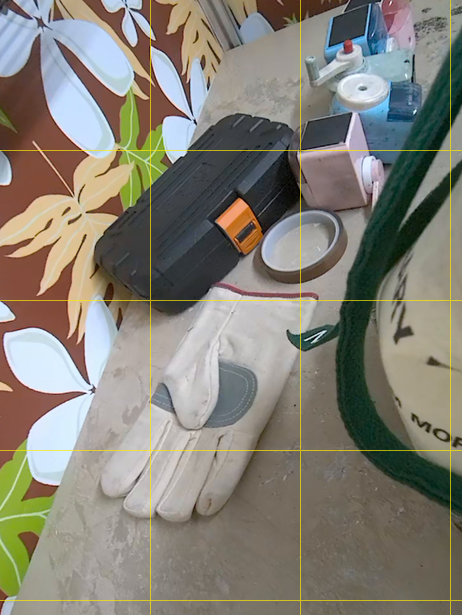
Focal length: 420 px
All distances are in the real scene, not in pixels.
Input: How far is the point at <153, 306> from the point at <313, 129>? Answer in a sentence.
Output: A string stretched from the point at <153, 306> to the point at <313, 129> would measure 24.2 cm.
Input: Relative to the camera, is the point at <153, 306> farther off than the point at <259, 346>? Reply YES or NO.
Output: YES.
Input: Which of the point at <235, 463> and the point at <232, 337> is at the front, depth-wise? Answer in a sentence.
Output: For the point at <235, 463> versus the point at <232, 337>, closer to the camera is the point at <235, 463>.
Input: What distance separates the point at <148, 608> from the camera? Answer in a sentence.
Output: Measured from the camera, the point at <148, 608> is 31.9 cm away.
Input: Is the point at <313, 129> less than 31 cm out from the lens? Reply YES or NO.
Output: NO.
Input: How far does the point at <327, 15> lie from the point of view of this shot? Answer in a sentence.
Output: The estimated depth of the point at <327, 15> from the camera is 77.0 cm.
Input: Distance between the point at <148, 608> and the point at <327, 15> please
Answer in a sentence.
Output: Between the point at <148, 608> and the point at <327, 15>, the distance is 87.0 cm.
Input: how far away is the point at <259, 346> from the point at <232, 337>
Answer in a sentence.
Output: A straight line from the point at <232, 337> to the point at <259, 346> would be 3.3 cm long.
